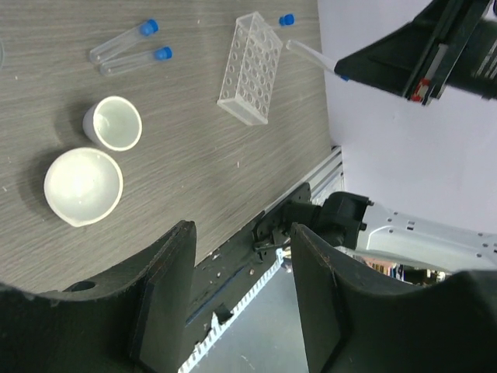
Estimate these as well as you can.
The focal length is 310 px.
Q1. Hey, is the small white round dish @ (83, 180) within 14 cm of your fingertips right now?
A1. No.

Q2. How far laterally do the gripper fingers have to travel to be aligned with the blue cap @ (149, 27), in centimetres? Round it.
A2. Left: 10 cm.

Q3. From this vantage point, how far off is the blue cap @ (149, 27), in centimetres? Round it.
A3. 31 cm.

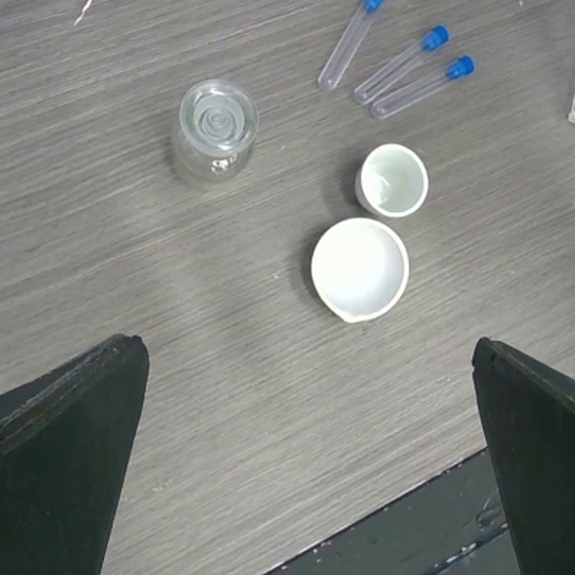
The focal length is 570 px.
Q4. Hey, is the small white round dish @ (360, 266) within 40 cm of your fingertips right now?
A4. Yes.

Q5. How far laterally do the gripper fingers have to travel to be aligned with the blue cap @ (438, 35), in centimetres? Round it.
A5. Right: 9 cm.

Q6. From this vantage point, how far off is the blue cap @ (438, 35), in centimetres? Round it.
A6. 39 cm.

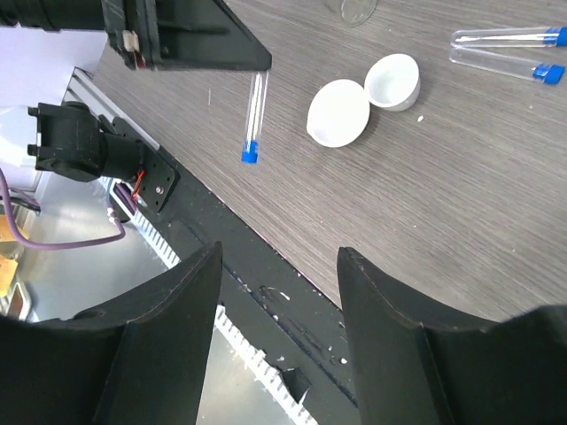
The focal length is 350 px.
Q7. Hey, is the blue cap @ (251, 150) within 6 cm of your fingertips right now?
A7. No.

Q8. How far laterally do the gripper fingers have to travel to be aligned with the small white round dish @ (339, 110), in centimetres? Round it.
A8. Right: 6 cm.

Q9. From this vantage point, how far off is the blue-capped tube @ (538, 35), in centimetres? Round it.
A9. 26 cm.

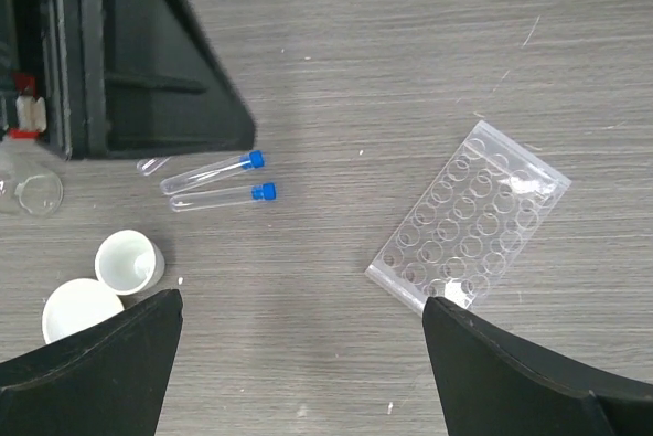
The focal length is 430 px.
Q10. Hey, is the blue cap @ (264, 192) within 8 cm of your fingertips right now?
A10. No.

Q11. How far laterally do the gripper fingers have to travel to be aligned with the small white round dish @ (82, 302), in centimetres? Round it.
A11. Left: 17 cm.

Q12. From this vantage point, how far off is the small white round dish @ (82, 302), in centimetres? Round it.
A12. 32 cm.

